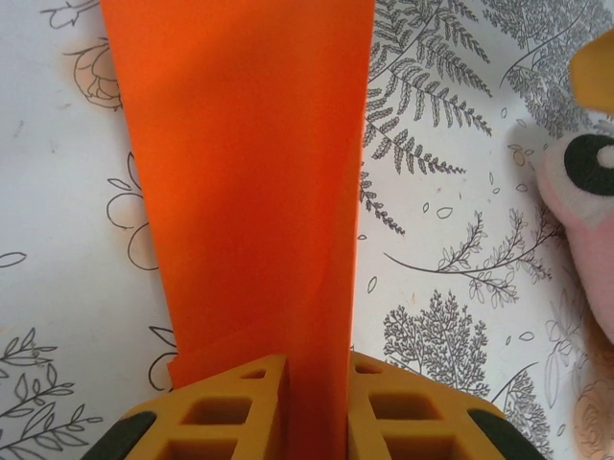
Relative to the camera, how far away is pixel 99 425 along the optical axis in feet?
0.255

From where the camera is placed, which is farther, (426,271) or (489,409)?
(426,271)

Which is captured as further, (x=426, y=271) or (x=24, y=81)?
(x=426, y=271)

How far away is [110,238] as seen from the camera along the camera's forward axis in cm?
8.6

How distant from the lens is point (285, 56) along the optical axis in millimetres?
103

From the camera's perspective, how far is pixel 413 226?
129 mm

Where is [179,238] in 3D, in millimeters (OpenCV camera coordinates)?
(-29, 2, 90)

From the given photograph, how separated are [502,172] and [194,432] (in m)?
0.153

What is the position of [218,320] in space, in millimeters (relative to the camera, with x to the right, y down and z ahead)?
(-20, 22, 90)

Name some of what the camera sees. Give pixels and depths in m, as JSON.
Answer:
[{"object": "paper plane", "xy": [240, 172], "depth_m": 0.097}]

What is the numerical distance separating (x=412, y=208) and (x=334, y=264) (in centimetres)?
5.5

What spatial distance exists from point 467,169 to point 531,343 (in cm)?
7.2

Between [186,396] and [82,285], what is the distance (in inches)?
1.37

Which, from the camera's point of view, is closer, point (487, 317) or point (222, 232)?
point (222, 232)

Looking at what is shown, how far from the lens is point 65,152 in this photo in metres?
0.085

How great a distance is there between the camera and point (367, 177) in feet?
0.408

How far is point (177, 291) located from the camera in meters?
0.088

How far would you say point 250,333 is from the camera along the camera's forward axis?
0.093 meters
